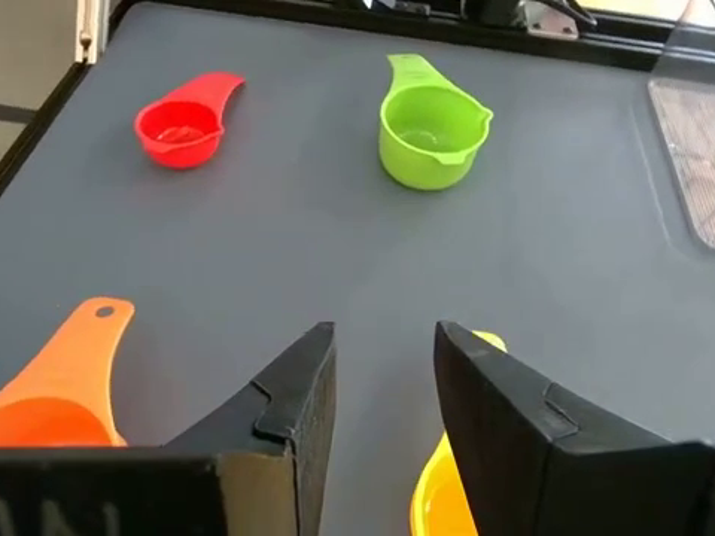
**Would the left-right distance between the green cup near (434, 119) and the orange cup near (49, 408) start shrinking if the green cup near (434, 119) rolled toward the right of the picture?**
no

**If the orange cup near (49, 408) were turned to face the green cup near (434, 119), would it be facing to the left or right in the photo?**
right

**If the camera were focused on the green cup near (434, 119), would switching to the orange cup near (49, 408) mean focusing nearer?**
yes

**Relative to the orange cup near (49, 408), does the green cup near (434, 119) belong to the background or the foreground of the shot?**
the background

